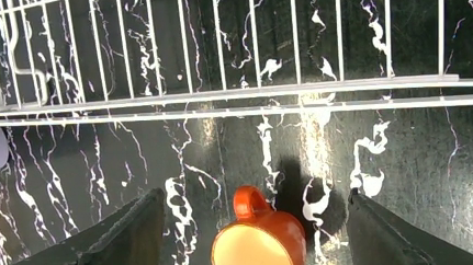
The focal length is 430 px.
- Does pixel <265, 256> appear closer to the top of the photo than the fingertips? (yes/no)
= No.
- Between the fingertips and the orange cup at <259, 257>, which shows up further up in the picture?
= The fingertips.
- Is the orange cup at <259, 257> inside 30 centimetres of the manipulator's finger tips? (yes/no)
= Yes.
